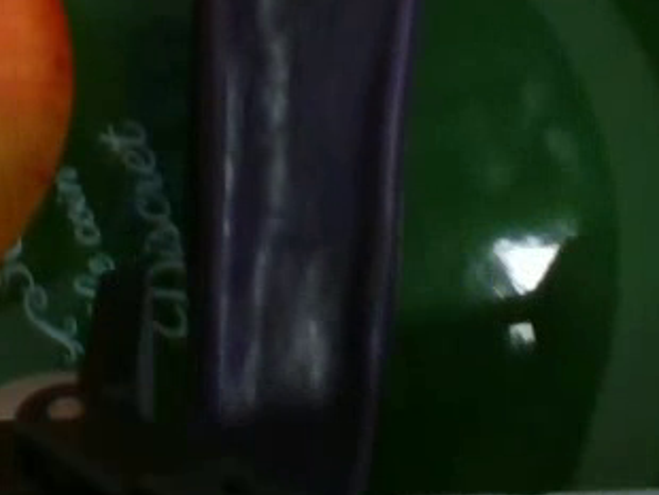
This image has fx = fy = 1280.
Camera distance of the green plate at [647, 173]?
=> That's 227 millimetres.
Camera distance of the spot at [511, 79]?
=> That's 230 millimetres.
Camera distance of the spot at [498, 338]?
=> That's 233 millimetres.
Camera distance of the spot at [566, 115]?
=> That's 230 millimetres.
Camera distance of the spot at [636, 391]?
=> That's 228 millimetres.
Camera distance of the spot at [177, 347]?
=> That's 229 millimetres.
